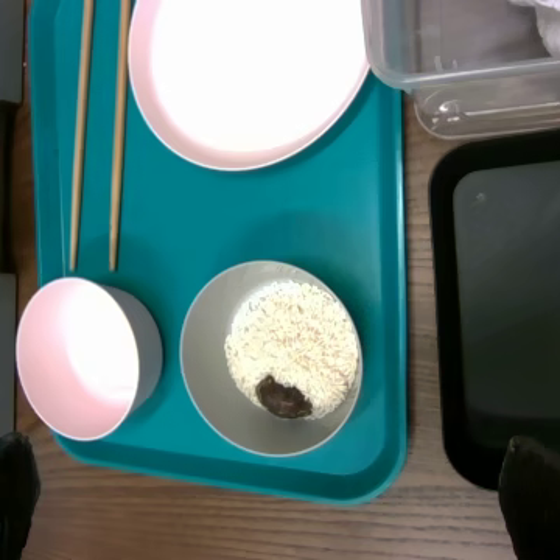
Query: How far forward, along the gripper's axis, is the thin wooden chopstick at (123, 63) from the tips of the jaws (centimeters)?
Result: It's 35.6 cm.
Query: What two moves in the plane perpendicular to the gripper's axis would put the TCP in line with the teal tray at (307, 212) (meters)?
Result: The alignment correction needed for the teal tray at (307, 212) in the tool frame is 0.026 m right and 0.030 m down.
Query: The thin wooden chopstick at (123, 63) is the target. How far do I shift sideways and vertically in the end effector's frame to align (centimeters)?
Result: It's 11.4 cm left and 6.1 cm up in the gripper's frame.
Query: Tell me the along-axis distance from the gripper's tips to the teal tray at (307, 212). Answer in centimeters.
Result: The teal tray at (307, 212): 25.6 cm.
